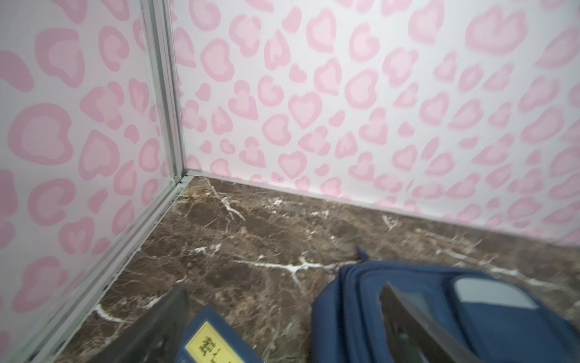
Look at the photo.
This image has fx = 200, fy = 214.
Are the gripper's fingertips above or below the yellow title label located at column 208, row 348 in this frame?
above
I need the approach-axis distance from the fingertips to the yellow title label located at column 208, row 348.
68 mm
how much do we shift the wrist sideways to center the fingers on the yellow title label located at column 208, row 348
84 mm to the left
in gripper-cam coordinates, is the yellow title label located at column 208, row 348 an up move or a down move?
down
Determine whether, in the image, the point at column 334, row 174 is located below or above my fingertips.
above
